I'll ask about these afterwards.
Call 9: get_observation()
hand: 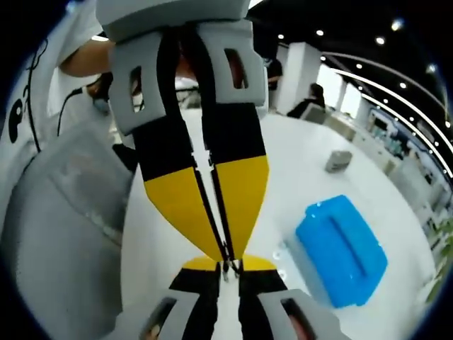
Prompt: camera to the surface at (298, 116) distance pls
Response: 58.1 inches

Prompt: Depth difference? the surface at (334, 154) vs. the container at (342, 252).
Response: 6.5 inches

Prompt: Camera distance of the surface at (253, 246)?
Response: 7.5 inches

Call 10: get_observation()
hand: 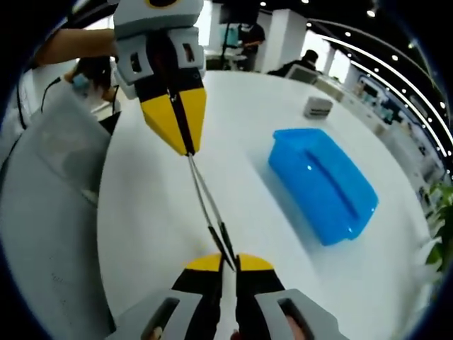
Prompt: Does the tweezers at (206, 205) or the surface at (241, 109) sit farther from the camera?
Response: the surface at (241, 109)

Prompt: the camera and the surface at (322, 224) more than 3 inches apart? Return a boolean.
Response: true

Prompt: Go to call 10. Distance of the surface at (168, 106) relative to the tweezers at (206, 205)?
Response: 4.6 inches

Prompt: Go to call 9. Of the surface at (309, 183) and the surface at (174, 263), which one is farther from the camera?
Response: the surface at (309, 183)

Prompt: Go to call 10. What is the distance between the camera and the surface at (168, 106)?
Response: 3.5 inches

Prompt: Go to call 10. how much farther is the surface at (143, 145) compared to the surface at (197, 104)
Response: 4.9 inches

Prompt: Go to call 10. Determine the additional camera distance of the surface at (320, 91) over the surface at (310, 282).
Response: 25.1 inches

